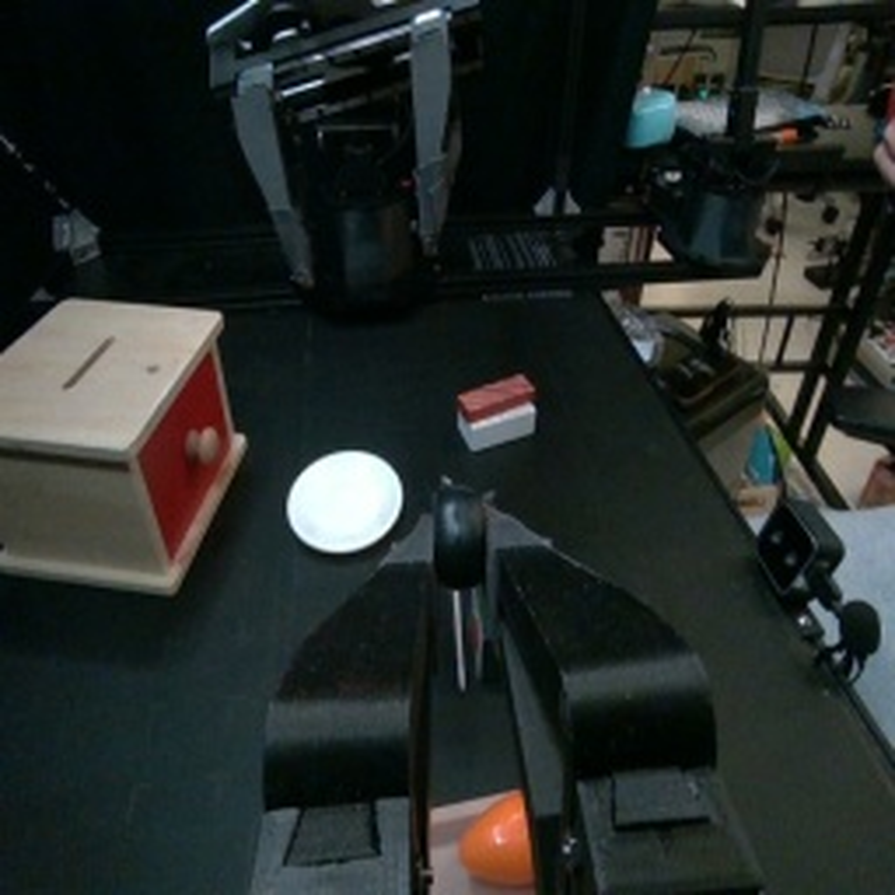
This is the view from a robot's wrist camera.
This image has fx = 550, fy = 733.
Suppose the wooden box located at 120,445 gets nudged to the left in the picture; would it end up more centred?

no

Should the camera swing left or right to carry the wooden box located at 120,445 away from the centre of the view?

right

